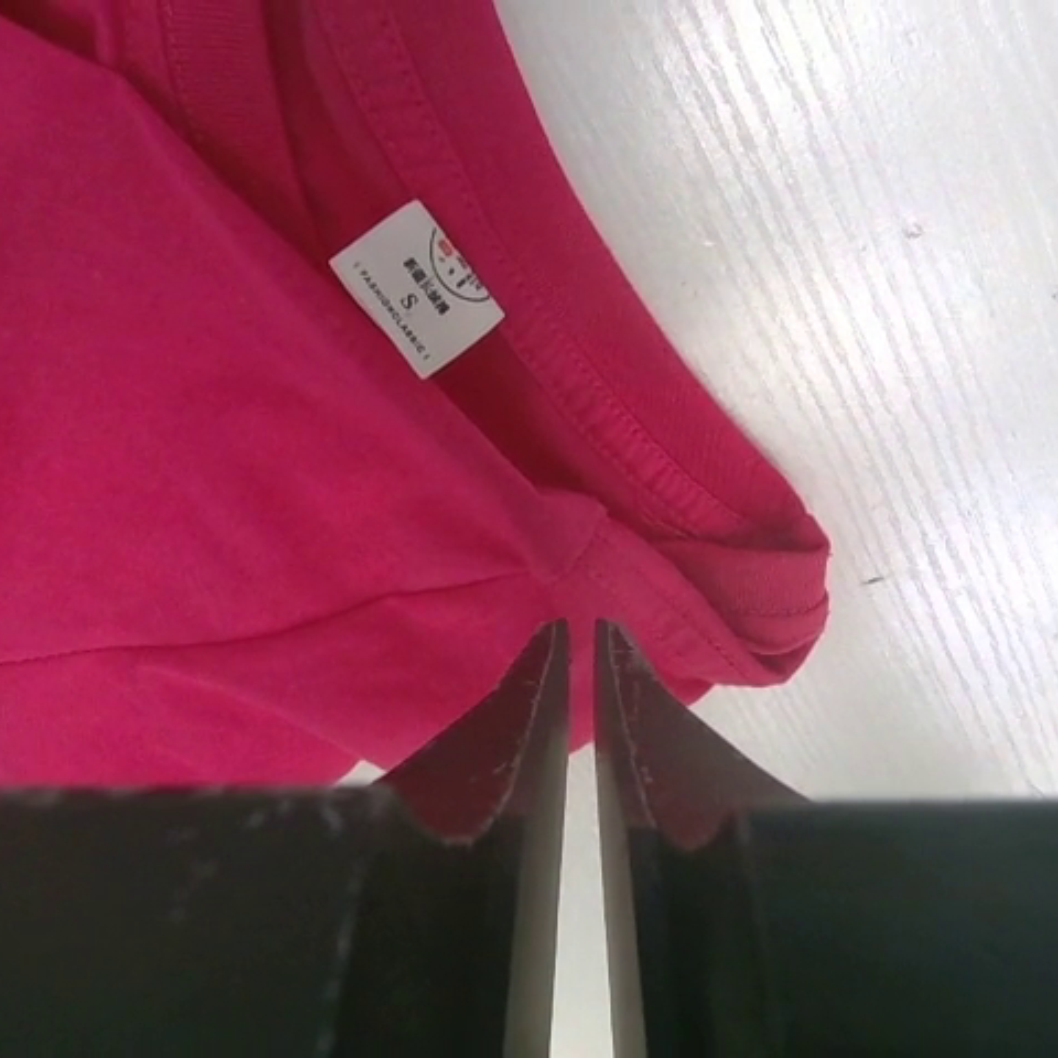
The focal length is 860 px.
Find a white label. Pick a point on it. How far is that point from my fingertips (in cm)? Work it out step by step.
Where the fingertips would meet: at (589, 630), depth ≈ 14.9 cm
White label: at (404, 274), depth ≈ 14.6 cm
Forward = object depth − fingertip depth = 14.6 − 14.9 = -0.3 cm
Right of the fingertips ≈ -3.2 cm
Down from the fingertips ≈ -6.1 cm
Total distance = √(forward² + right² + down²) = √((-0.3)² + (-3.2)² + (-6.1)²) = 6.9 cm
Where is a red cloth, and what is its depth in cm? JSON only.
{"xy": [195, 541], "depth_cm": 19.4}
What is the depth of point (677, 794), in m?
0.076
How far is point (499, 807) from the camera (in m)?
0.073
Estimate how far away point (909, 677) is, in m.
0.229
